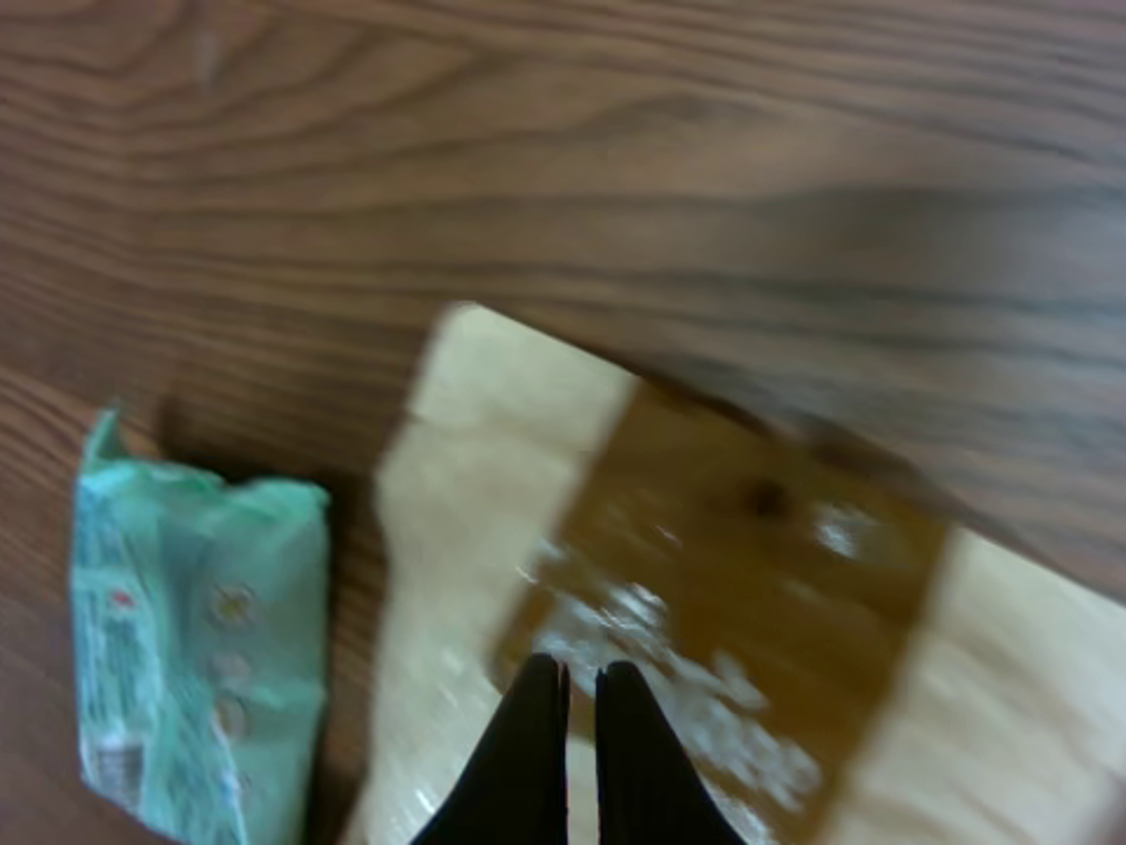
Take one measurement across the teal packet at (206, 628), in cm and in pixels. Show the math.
Actual size ~ 6.7 cm
Endpoints: (74, 626), (325, 631)
Size in pixels = sqrt((325 - 74)**2 + (631 - 626)**2) = 251 px
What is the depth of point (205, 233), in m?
0.208
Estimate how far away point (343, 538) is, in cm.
20.0
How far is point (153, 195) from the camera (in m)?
0.214
